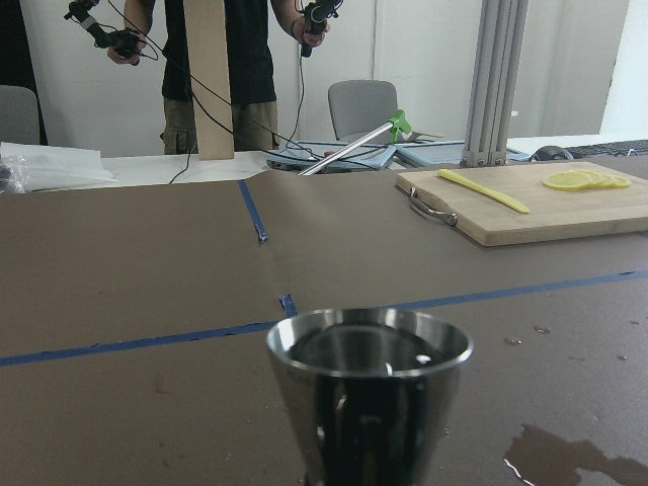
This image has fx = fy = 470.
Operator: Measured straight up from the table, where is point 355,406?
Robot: 0.071 m.
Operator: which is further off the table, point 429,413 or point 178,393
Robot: Point 429,413.
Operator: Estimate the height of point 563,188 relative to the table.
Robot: 0.017 m.
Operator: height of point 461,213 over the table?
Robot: 0.015 m.
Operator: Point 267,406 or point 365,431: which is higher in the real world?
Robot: Point 365,431.
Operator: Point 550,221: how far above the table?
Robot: 0.016 m.
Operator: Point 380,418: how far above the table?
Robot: 0.066 m.
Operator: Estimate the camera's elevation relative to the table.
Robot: 0.192 m.
